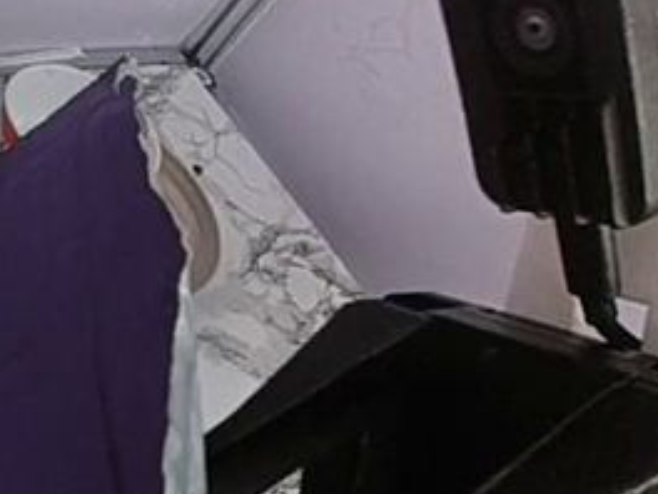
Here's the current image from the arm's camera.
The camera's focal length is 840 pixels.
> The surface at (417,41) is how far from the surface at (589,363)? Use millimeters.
around 685 millimeters
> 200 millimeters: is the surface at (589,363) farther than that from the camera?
no
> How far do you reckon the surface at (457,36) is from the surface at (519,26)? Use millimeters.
around 14 millimeters
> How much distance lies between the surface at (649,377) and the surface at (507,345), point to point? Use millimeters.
around 26 millimeters
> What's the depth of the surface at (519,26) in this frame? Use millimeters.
around 133 millimeters
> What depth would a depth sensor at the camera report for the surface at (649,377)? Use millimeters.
around 138 millimeters
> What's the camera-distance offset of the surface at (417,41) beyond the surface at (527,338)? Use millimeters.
around 637 millimeters
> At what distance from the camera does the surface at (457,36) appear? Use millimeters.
around 144 millimeters
